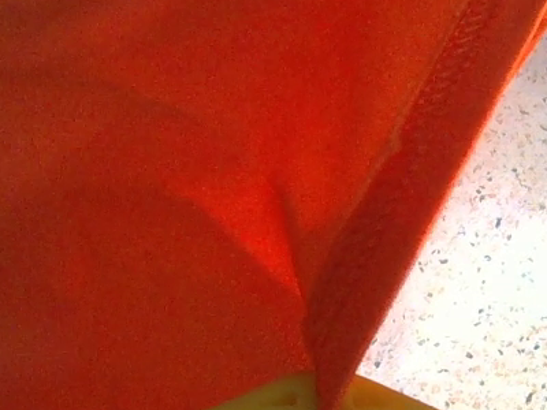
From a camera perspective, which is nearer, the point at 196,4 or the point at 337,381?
the point at 337,381

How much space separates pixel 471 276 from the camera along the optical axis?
24.4 centimetres

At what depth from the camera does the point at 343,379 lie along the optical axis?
3.25 inches

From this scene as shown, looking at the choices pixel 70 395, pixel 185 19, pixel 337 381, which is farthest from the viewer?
pixel 185 19

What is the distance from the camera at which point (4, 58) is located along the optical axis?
21.8 centimetres

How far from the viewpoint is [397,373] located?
237mm

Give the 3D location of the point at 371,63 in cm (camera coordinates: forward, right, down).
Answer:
(21.3, 4.0, -5.7)

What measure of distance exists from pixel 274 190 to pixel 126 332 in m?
0.078

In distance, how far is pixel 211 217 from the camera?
0.703 feet

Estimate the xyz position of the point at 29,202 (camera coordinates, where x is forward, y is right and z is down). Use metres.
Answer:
(0.210, -0.092, -0.001)

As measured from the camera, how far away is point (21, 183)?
210mm

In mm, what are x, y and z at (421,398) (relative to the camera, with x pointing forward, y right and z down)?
(237, 68, 88)

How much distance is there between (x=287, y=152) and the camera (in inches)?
8.56

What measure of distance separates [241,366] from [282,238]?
52 mm

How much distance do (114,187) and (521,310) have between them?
192mm

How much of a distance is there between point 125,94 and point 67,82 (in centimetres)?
2.2

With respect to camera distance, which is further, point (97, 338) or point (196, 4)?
point (196, 4)

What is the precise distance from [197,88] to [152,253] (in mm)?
69

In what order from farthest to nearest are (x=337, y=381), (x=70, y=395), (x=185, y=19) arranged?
(x=185, y=19) → (x=70, y=395) → (x=337, y=381)

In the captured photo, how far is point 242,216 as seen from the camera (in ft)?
0.703

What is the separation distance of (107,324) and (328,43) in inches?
5.62

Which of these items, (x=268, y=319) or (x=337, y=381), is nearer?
(x=337, y=381)

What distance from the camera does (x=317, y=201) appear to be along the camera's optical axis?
208 mm
